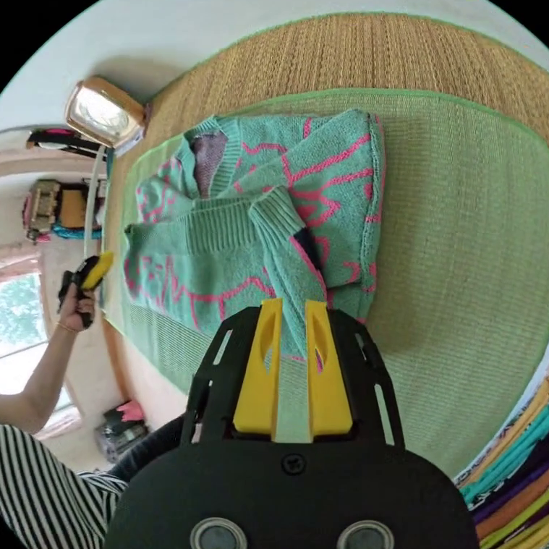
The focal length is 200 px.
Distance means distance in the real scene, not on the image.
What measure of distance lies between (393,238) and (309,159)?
14.0 centimetres

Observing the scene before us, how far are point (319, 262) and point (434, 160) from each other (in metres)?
0.190

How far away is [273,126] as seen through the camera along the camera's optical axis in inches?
10.43

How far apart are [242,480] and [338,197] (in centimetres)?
24.0

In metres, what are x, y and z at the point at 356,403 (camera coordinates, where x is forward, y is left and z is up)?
(0.058, -0.028, -0.044)

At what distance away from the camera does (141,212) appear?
45.8 cm

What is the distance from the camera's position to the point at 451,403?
165 millimetres

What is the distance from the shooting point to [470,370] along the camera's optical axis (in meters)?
0.156

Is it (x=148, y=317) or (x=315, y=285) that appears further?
(x=148, y=317)

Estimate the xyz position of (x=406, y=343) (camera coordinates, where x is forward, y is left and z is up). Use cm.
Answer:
(20.4, -16.2, -8.0)

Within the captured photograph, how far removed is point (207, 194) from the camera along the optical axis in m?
0.355

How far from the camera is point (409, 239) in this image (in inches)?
7.90

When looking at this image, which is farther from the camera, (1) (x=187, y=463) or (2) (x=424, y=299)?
(2) (x=424, y=299)

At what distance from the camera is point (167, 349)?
488mm

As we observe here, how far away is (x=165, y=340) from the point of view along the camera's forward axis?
0.490 meters

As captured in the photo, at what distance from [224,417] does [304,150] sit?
0.279 meters

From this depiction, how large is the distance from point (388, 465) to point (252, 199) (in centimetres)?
30.1

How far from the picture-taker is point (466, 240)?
0.537 feet

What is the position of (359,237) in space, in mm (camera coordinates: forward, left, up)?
(209, -91, 42)

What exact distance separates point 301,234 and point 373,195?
9.0cm

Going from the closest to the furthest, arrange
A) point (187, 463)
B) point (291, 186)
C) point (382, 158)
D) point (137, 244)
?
point (187, 463) < point (382, 158) < point (291, 186) < point (137, 244)

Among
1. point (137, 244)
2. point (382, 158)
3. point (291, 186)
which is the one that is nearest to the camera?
point (382, 158)

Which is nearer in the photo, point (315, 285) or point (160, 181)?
point (315, 285)
